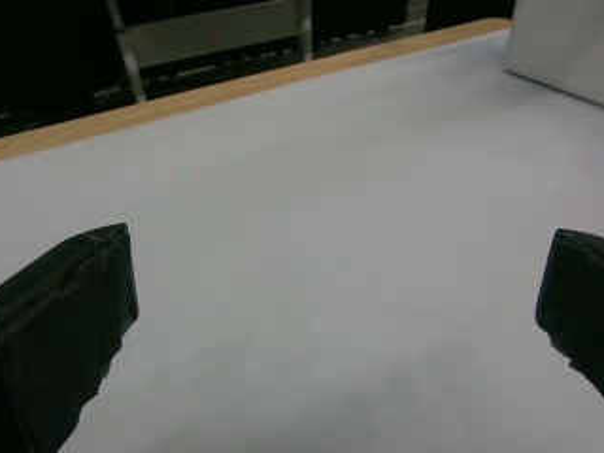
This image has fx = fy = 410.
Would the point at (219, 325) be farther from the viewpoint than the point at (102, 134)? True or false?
false
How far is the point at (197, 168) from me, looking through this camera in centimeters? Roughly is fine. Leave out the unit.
31
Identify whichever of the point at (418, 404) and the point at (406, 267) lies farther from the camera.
point at (406, 267)
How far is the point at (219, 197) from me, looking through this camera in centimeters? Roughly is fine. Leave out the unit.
28
